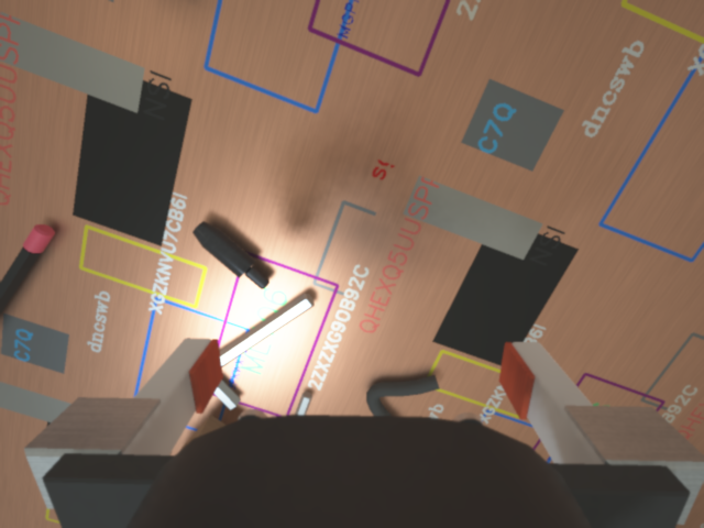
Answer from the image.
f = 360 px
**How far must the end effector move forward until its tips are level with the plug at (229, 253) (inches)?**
About 1.9in

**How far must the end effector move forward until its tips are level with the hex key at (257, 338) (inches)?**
About 2.0in

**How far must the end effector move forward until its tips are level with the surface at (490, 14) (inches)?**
About 2.4in

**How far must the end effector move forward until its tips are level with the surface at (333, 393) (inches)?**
About 2.2in

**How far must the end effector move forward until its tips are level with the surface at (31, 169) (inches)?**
About 2.4in

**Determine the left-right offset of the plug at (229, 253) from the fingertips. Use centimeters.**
Left by 5.5cm

